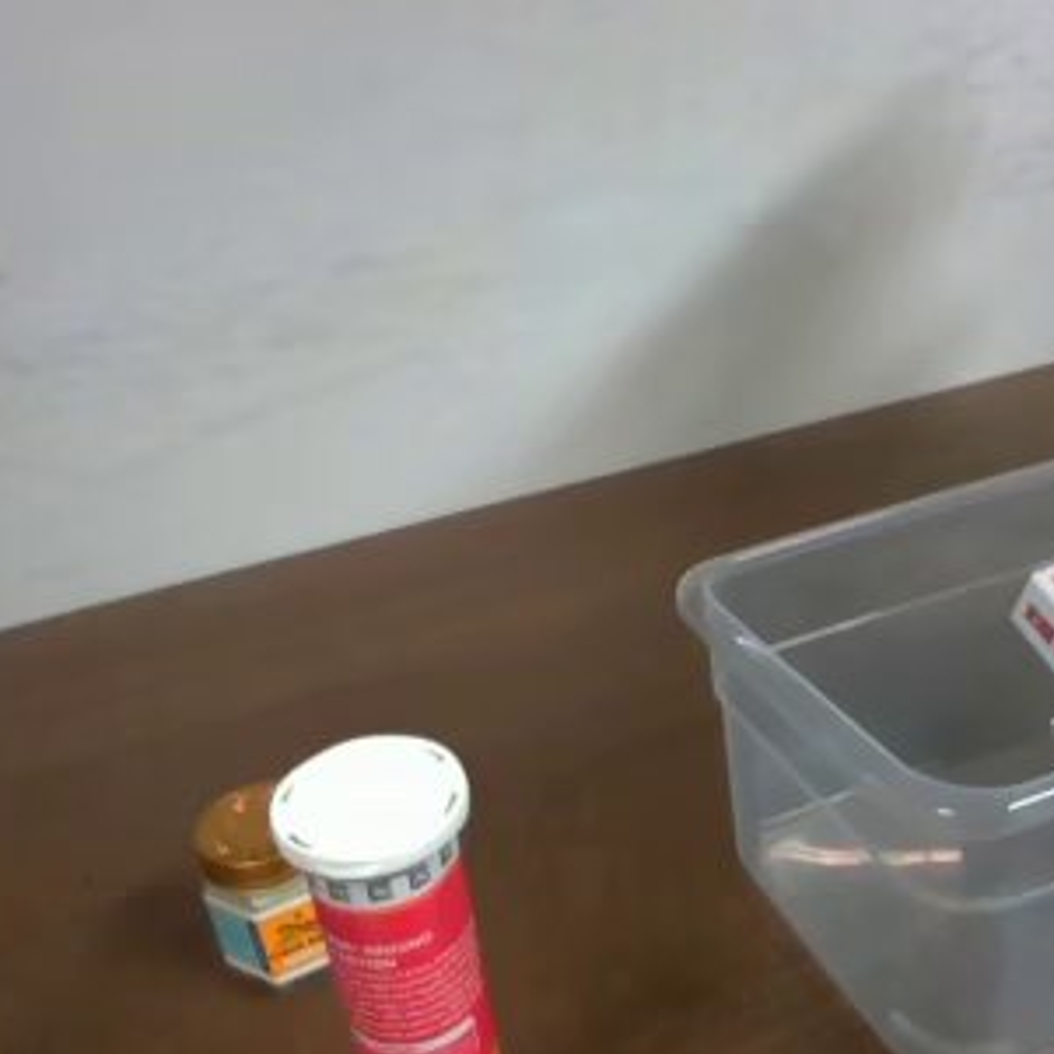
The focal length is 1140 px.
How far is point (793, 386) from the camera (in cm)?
68.8
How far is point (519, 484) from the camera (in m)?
0.659
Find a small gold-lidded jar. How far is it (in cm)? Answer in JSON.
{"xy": [257, 891], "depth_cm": 33.2}
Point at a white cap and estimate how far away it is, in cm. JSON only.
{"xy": [372, 800], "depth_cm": 18.4}
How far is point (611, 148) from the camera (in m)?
0.596
